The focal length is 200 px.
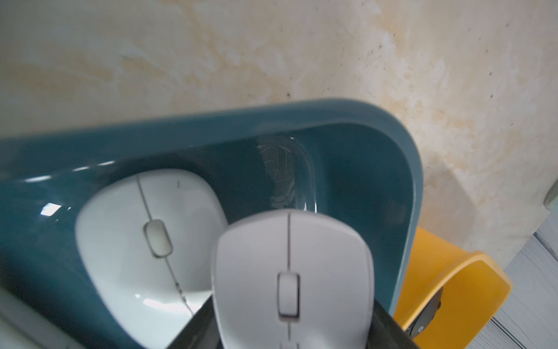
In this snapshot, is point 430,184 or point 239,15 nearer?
point 239,15

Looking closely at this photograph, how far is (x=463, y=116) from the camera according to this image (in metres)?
0.18

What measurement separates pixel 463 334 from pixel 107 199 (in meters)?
0.41

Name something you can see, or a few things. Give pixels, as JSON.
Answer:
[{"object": "white mouse", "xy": [290, 272]}]

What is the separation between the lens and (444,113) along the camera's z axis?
0.16 metres

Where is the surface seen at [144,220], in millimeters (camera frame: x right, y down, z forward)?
(-61, 16, 85)

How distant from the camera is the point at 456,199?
23.1 cm

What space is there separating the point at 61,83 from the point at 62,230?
0.189 ft

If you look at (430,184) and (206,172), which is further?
(430,184)

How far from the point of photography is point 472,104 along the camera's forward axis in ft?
0.57

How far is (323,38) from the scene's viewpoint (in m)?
0.10

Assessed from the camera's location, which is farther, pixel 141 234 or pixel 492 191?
pixel 492 191

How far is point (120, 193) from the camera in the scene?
0.269 feet

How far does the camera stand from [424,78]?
13.9 cm

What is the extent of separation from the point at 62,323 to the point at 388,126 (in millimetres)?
175

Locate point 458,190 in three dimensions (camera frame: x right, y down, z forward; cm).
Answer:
(20.2, 0.8, 22.6)

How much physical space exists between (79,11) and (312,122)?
87 millimetres

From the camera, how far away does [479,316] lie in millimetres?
253
